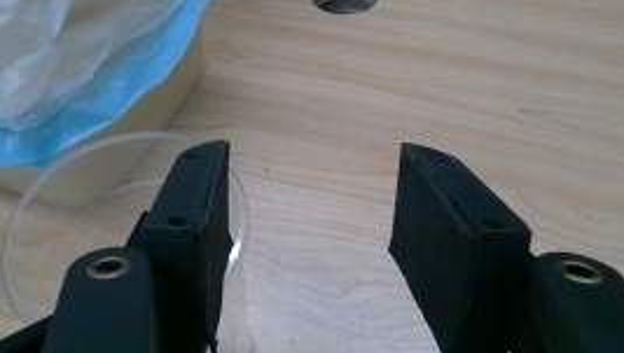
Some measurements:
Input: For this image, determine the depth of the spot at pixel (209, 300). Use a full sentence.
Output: The spot at pixel (209, 300) sits 8 cm from the camera.
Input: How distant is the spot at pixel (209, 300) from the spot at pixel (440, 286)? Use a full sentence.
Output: The distance from the spot at pixel (440, 286) to the spot at pixel (209, 300) is 4 cm.
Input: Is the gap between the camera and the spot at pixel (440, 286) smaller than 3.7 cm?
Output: No
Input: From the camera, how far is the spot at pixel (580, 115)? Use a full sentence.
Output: The spot at pixel (580, 115) appears at a camera distance of 29 cm.
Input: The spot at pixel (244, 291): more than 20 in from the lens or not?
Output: No
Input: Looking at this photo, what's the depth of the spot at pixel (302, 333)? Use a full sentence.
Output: The range from the camera to the spot at pixel (302, 333) is 22 cm.
